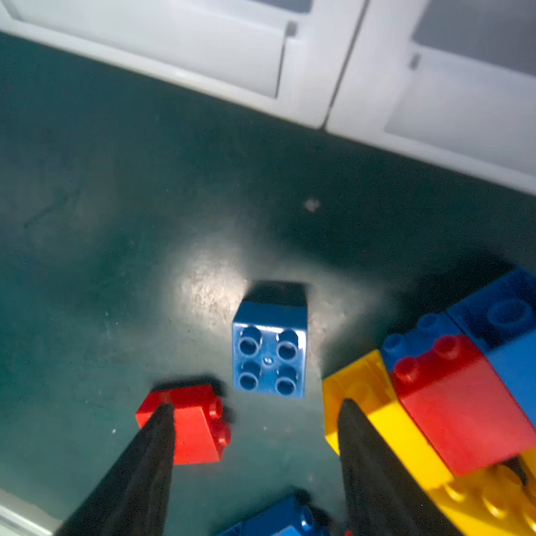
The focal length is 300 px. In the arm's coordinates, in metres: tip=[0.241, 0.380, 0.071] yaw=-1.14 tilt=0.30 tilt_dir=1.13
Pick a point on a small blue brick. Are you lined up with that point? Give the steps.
Small blue brick: pixel (269, 355)
Spot straight below the gripper: (260, 358)
Error right in the picture ~ 0.004 m
Error up in the picture ~ 0.001 m
Picture right, in the arm's axes = (cos(yaw), sin(yaw)) = (cos(-1.14), sin(-1.14)) = (0.418, -0.909)
Picture up, in the arm's axes = (-sin(yaw), cos(yaw)) = (0.909, 0.418)
Move = error right * picture right + error up * picture up = 0.004 * (0.418, -0.909) + 0.001 * (0.909, 0.418) = (0.003, -0.003) m
New position = tip + move = (0.241, 0.380) + (0.003, -0.003) = (0.244, 0.377) m
Length of the move = sqrt(0.003**2 + (-0.003)**2) = 0.004 m
Lined up (within 0.02 m)? 0.004 < 0.02, so yes
